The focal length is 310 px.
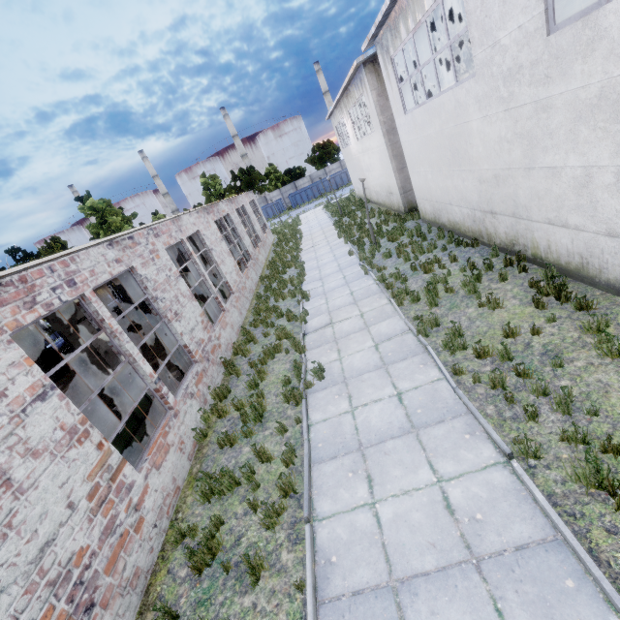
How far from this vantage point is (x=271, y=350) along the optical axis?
32.6ft

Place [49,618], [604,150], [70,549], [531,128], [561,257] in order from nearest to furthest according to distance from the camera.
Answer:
[49,618], [70,549], [604,150], [531,128], [561,257]

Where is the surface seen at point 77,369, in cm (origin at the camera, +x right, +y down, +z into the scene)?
(-1350, 345, 1797)

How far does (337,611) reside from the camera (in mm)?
3725

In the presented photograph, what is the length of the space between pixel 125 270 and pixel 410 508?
781cm

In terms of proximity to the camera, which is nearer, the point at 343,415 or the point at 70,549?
the point at 70,549

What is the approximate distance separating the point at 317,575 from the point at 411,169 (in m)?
15.3

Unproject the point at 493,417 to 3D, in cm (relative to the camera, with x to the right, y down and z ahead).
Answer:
(301, 176, 509)

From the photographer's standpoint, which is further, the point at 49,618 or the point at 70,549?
the point at 70,549

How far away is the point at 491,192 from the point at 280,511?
973cm

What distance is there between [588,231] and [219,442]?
9.08m

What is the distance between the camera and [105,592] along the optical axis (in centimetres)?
436

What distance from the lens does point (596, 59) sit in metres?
4.91

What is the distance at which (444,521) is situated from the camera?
409 centimetres

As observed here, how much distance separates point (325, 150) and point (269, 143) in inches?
1237

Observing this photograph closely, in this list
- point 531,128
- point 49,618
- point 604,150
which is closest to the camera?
point 49,618

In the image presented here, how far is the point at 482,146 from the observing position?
28.2 ft

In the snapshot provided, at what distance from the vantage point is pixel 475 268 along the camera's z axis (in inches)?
341

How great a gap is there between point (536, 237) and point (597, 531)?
22.2ft

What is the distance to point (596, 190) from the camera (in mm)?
5797

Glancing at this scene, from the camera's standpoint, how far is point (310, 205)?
45.4 meters

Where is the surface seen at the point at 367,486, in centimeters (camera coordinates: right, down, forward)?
(92, 281, 492)

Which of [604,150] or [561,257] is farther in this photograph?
[561,257]
